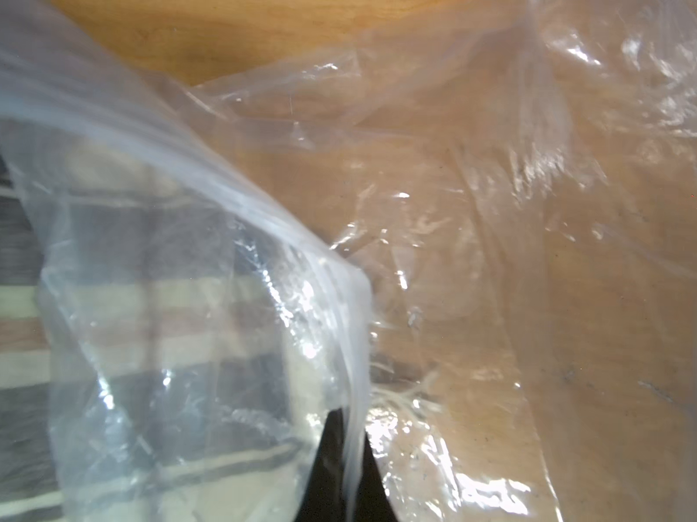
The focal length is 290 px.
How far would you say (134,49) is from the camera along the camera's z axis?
9.15 inches

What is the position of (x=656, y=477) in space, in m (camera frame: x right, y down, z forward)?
(0.191, 0.126, 0.195)

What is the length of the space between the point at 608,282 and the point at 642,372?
5.8 centimetres

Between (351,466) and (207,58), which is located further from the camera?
(207,58)

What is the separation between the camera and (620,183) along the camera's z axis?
0.756 feet

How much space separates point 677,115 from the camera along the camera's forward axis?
237 mm

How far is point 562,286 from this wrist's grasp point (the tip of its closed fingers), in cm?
20.5

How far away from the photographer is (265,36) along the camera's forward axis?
0.242m

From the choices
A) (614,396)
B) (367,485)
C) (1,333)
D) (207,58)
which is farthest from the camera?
(207,58)

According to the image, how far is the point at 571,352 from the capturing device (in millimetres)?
215

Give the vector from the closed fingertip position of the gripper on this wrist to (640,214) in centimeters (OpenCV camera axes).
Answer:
(21.9, -8.2, 13.3)

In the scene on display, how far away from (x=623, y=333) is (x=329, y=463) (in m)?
0.243

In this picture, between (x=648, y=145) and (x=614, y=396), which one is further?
(x=648, y=145)

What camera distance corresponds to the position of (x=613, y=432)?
0.674 feet

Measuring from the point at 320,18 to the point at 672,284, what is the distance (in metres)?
0.327

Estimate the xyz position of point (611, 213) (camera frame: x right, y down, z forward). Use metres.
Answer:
(0.194, -0.033, 0.228)

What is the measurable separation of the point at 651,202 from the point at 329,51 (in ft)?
0.880

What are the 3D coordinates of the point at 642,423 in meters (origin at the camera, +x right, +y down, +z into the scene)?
(0.193, 0.100, 0.205)

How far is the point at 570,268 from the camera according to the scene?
222 mm

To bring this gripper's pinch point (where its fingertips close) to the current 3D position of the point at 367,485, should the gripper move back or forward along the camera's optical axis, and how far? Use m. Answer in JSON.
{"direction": "back", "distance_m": 0.030}

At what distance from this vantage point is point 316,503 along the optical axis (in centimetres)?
6.1

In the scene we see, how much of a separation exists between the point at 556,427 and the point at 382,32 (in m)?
0.309

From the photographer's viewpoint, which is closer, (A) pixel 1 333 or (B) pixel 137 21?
(A) pixel 1 333

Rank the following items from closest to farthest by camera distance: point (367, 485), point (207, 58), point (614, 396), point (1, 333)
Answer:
point (367, 485) < point (1, 333) < point (614, 396) < point (207, 58)

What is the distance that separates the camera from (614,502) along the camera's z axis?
0.195m

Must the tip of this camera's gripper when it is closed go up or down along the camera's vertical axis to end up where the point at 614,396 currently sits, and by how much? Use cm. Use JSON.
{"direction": "down", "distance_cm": 3.6}

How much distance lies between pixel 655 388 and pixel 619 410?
27 millimetres
